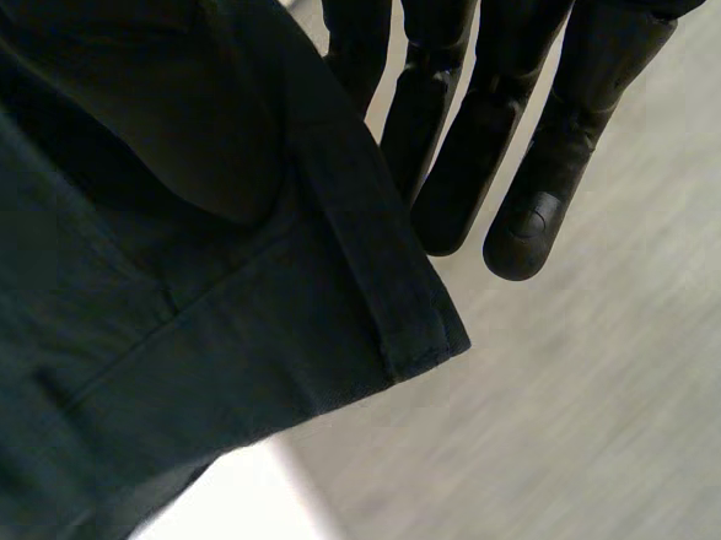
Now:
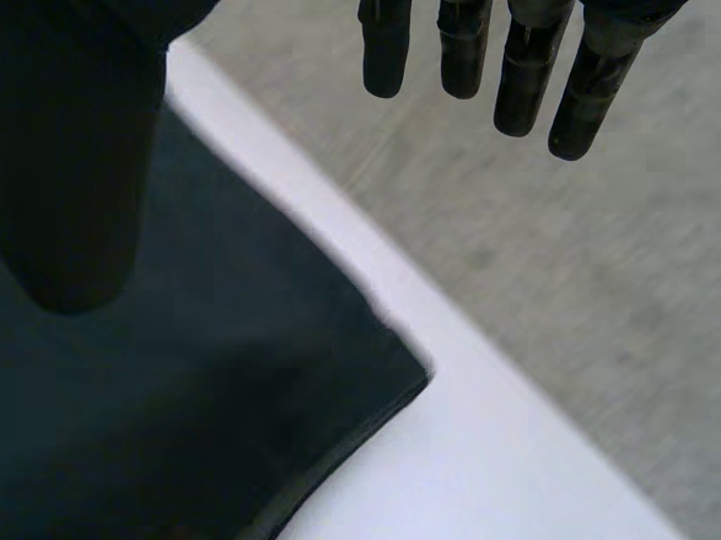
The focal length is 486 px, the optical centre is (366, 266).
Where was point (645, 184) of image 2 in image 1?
[519, 466]
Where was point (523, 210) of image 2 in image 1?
[415, 467]
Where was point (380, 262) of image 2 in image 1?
[273, 497]
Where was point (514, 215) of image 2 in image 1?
[406, 470]
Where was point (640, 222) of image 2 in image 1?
[514, 502]
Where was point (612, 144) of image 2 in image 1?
[494, 423]
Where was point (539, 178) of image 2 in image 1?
[432, 440]
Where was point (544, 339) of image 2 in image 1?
out of view
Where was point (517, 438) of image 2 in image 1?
out of view
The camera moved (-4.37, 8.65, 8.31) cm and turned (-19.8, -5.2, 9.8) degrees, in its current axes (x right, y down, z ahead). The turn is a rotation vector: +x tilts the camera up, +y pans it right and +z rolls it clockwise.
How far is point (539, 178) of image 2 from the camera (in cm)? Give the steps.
Match in image 1: (432, 440)
Lens distortion: small
Corrected for the turn = (432, 440) rotated by (19.8, 5.2, -9.8) degrees = (487, 251)
Shift in y = 251 - 178 = 73 px
Pixels from centre = 251 - 266 = -15 px
Depth = (focal length × move down - pixels from centre × move ahead) / shift = (486 × 8.65 - (-15) × 8.31) / 73 = (4203.9 - (-124.65)) / 73 = 4328.55 / 73 = 59.3 cm
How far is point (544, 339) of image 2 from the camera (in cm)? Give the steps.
Match in image 1: out of view, so can't triangulate
Estimated depth ≈ 60.8 cm
